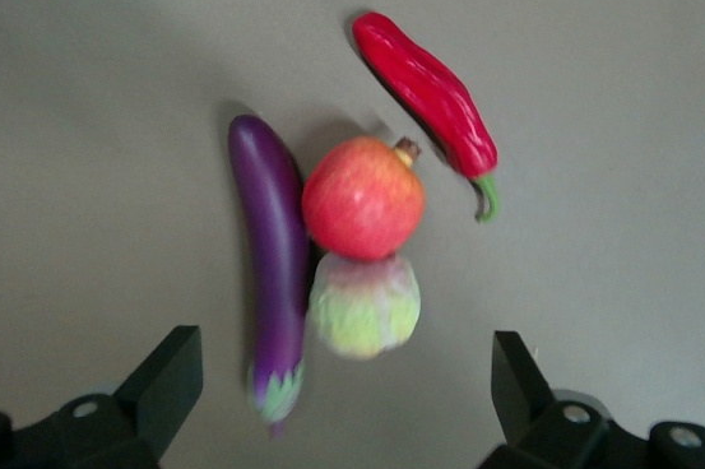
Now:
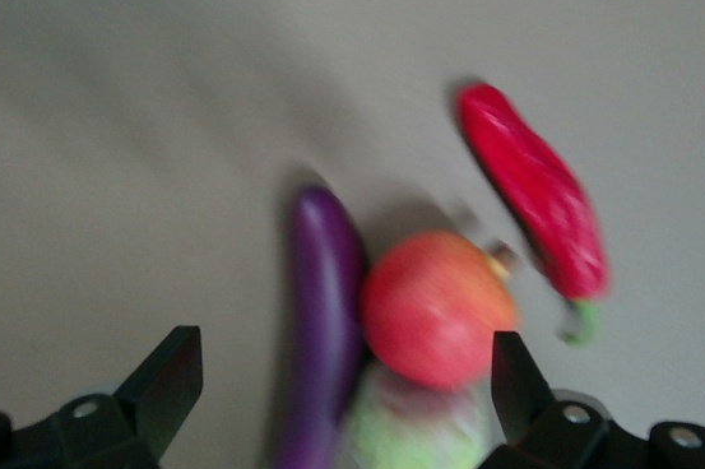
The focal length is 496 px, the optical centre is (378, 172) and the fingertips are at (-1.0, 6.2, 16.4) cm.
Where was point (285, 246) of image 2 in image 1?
[229, 172]
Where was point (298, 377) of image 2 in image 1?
[262, 279]
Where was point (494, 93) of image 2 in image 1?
[380, 18]
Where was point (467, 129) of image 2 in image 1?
[363, 50]
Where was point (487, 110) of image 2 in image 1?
[377, 32]
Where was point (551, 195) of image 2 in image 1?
[439, 94]
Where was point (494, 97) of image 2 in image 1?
[381, 21]
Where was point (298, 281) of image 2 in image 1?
[246, 197]
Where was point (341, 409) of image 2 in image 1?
[303, 302]
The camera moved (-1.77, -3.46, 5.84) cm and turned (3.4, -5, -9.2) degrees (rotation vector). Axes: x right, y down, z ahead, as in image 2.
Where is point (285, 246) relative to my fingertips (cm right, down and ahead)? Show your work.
In image 1: (229, 172)
Lens distortion: small
Without the rotation = (229, 172) rotated by (-3.4, 5, 9.2) degrees = (274, 181)
Parallax in y = 181 - 246 = -65 px
Pixels from centre = 181 - 172 = 9 px
Depth = (focal length × move down - pixels from centre × move ahead) / parallax = (496 × (-3.46) - 9 × 5.84) / (-65) = (-1716.16 - 52.56) / (-65) = -1768.72 / (-65) = 27.2 cm
Right of the camera = (x - centre x) × depth / focal length = (285 - 378) × 27.2 / 496 = -5.1 cm
Down from the camera = (y - centre y) × depth / focal length = (246 - 172) × 27.2 / 496 = 4.1 cm
Offset = (right, down, depth) - fingertips = (-5.1, 4.1, 27.2) - (-1.0, 6.2, 16.4) = (-4.1, -2.1, 10.8) cm
Between the fingers? no
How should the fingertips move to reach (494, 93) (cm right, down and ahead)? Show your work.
In image 1: (380, 18)
Lens distortion: small
Without the rotation = (380, 18) rotated by (-3.4, 5, 9.2) degrees = (445, 54)
Parallax in x = 445 - 494 = -49 px
Pixels from centre = 445 - 378 = 67 px
Depth = (focal length × move right - pixels from centre × move ahead) / parallax = (496 × (-1.77) - 67 × 5.84) / (-49) = (-877.92 - 391.28) / (-49) = -1269.2 / (-49) = 25.9 cm
Right of the camera = (x - centre x) × depth / focal length = (494 - 378) × 25.9 / 496 = 6.1 cm
Down from the camera = (y - centre y) × depth / focal length = (93 - 172) × 25.9 / 496 = -4.1 cm
Offset = (right, down, depth) - fingertips = (6.1, -4.1, 25.9) - (-1.0, 6.2, 16.4) = (7.1, -10.3, 9.5) cm
Between the fingers? no
